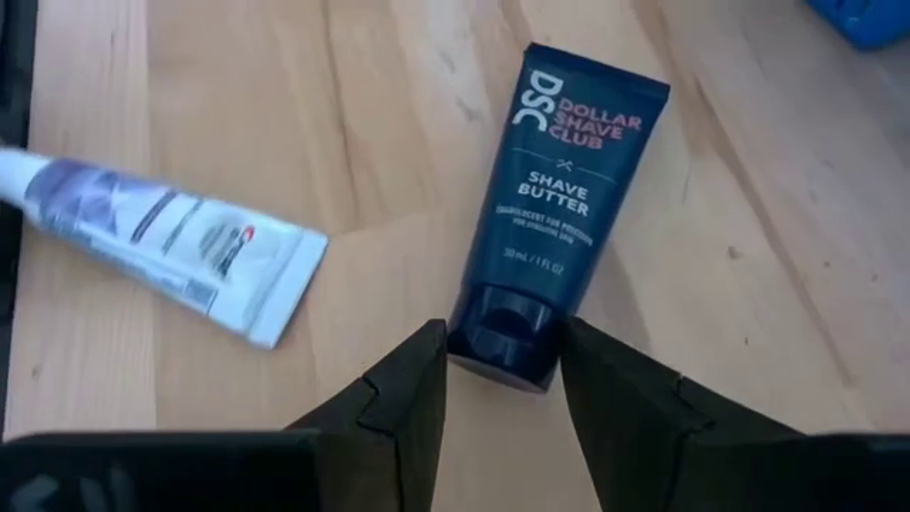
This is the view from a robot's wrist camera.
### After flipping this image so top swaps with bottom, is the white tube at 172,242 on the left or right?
left

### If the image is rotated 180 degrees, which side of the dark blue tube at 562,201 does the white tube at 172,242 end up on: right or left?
right

